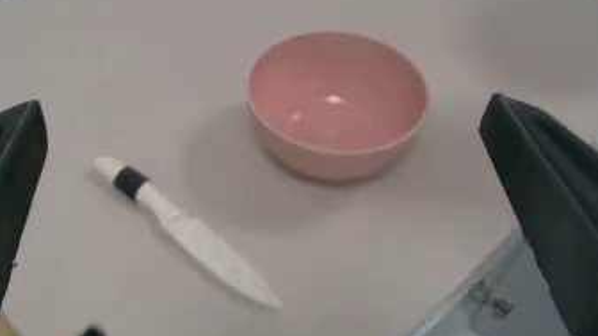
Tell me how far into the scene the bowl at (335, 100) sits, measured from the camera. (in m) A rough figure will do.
Depth: 0.55 m.
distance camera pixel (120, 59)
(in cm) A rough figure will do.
Roughly 61 cm from the viewpoint.
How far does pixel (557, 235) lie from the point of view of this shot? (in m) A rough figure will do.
It's 0.11 m away.
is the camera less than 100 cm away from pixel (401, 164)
Yes
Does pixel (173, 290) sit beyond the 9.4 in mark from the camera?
Yes
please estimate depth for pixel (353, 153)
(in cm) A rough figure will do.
Its depth is about 44 cm.
